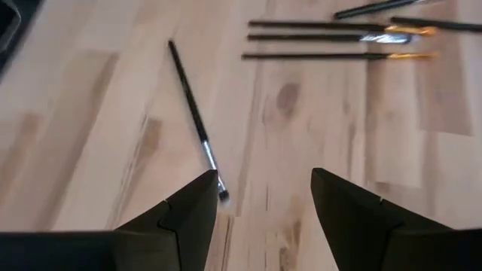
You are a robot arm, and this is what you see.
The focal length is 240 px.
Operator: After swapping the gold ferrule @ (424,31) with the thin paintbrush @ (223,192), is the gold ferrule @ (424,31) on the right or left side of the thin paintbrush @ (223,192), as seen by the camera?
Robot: Left
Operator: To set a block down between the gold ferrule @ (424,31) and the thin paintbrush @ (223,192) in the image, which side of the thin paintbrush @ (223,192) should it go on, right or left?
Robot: Right
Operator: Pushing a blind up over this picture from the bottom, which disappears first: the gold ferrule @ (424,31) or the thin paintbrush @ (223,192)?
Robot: The thin paintbrush
